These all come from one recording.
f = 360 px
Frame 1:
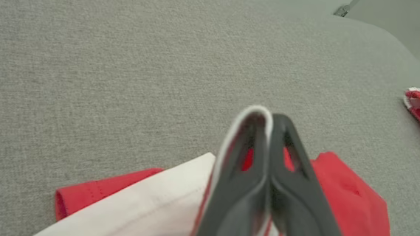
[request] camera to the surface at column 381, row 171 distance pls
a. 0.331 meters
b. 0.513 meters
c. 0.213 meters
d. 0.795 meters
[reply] a
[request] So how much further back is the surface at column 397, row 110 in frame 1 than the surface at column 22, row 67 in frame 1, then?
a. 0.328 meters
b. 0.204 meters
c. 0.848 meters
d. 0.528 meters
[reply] b
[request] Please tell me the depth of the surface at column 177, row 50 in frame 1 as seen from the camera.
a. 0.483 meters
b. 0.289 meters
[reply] b
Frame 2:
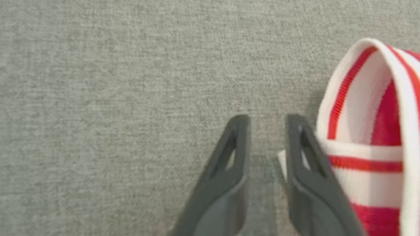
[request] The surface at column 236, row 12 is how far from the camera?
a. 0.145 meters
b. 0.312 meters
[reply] a
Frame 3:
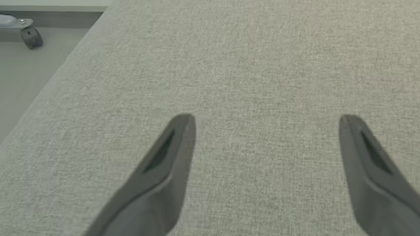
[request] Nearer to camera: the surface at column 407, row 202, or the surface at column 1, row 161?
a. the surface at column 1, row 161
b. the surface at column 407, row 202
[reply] b
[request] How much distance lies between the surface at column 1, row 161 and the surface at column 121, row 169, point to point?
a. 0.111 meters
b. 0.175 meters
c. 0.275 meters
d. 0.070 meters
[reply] a
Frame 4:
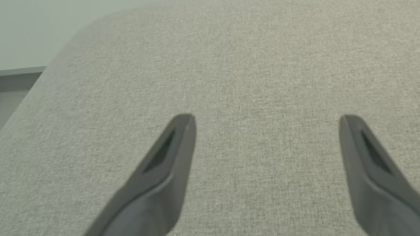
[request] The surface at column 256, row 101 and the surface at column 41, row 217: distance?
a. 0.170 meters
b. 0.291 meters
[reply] a
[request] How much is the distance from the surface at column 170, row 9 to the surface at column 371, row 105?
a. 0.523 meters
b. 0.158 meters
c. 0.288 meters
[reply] c
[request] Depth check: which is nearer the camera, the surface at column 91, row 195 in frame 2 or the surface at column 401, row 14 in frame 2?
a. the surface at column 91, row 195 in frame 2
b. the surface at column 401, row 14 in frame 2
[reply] a
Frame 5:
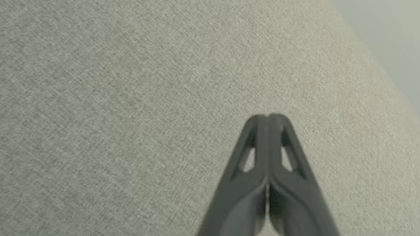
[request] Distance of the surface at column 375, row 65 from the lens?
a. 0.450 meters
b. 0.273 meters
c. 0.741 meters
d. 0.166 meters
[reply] a
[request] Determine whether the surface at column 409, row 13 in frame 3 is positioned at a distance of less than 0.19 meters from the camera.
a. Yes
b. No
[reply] b
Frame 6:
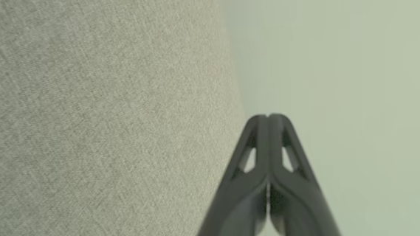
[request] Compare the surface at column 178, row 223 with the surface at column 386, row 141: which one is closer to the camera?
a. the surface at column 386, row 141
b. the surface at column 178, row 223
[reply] b
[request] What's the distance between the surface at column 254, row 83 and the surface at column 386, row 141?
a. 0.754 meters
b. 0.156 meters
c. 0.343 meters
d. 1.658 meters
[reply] c
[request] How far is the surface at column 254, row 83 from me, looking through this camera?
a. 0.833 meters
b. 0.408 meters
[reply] a
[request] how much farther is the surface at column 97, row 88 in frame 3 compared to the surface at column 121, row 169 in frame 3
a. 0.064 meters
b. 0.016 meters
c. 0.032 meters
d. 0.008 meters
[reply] a
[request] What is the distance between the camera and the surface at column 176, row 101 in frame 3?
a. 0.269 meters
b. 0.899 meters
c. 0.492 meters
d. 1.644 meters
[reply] a
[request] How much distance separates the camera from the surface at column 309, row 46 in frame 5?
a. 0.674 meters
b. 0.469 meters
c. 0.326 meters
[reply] c
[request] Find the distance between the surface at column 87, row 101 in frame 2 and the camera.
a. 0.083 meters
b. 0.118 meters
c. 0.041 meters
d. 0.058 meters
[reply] b
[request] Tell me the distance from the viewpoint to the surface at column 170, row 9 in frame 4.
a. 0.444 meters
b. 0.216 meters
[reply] a
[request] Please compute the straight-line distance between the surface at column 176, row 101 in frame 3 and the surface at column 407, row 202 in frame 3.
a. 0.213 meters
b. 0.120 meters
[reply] a
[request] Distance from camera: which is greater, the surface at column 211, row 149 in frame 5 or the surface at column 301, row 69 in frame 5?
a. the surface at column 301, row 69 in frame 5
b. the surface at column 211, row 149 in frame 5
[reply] a
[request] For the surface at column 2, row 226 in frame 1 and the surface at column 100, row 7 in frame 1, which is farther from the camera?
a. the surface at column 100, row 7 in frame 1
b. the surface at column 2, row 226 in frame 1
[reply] a
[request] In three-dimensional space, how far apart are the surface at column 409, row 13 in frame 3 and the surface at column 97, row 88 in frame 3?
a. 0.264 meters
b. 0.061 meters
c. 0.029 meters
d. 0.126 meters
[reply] a
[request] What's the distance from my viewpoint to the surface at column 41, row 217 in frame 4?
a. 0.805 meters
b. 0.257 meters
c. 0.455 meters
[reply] b
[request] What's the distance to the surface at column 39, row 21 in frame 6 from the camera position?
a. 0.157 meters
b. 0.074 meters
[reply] a
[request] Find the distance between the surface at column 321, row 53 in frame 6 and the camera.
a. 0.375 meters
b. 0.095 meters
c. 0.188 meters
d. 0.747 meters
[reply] d
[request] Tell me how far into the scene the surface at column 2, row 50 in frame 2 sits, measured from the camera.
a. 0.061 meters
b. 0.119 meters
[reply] b
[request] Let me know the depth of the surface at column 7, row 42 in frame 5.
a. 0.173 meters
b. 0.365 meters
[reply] a
